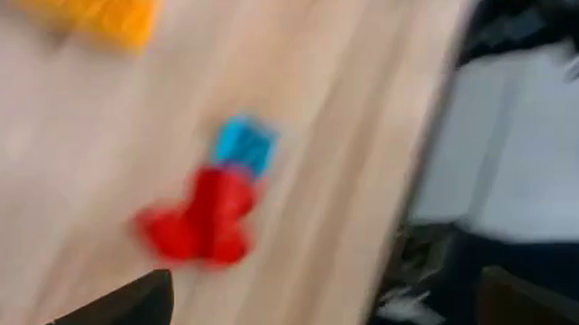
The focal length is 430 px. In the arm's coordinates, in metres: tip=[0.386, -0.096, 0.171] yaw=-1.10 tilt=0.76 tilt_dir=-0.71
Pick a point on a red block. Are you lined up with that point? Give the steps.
Red block: pixel (198, 219)
Going straight down, the gripper lands at: (97, 224)
Gap right in the image ~ 0.056 m
Gap up in the image ~ 0.000 m
Image right, in the arm's axes = (cos(yaw), sin(yaw)) = (cos(-1.10), sin(-1.10)) = (0.454, -0.891)
Image up, in the arm's axes = (-sin(yaw), cos(yaw)) = (0.891, 0.454)
Move = gap right * image right + gap up * image up = 0.056 * (0.454, -0.891) + 0.000 * (0.891, 0.454) = (0.025, -0.050) m
New position = tip + move = (0.386, -0.096) + (0.025, -0.050) = (0.411, -0.146) m
Distance to move = sqrt(0.025**2 + (-0.050)**2) = 0.056 m
Lined up (within 0.02 m)? 0.056 >= 0.02, so no
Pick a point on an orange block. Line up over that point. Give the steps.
Orange block: pixel (90, 0)
Going straight down, the gripper lands at: (97, 224)
Gap right in the image ~ -0.006 m
Gap up in the image ~ 0.115 m
Image right, in the arm's axes = (cos(yaw), sin(yaw)) = (cos(-1.10), sin(-1.10)) = (0.454, -0.891)
Image up, in the arm's axes = (-sin(yaw), cos(yaw)) = (0.891, 0.454)
Move = gap right * image right + gap up * image up = -0.006 * (0.454, -0.891) + 0.115 * (0.891, 0.454) = (0.100, 0.058) m
New position = tip + move = (0.386, -0.096) + (0.100, 0.058) = (0.486, -0.038) m
Distance to move = sqrt(0.100**2 + 0.058**2) = 0.116 m
Already lined up (within 0.02 m)? 0.116 >= 0.02, so no
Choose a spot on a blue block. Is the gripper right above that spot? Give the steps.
Blue block: pixel (244, 143)
Going straight down, the gripper lands at: (97, 224)
Gap right in the image ~ 0.086 m
Gap up in the image ~ 0.048 m
Image right, in the arm's axes = (cos(yaw), sin(yaw)) = (cos(-1.10), sin(-1.10)) = (0.454, -0.891)
Image up, in the arm's axes = (-sin(yaw), cos(yaw)) = (0.891, 0.454)
Move = gap right * image right + gap up * image up = 0.086 * (0.454, -0.891) + 0.048 * (0.891, 0.454) = (0.082, -0.055) m
New position = tip + move = (0.386, -0.096) + (0.082, -0.055) = (0.468, -0.151) m
Distance to move = sqrt(0.082**2 + (-0.055)**2) = 0.099 m
Lined up (within 0.02 m)? 0.099 >= 0.02, so no
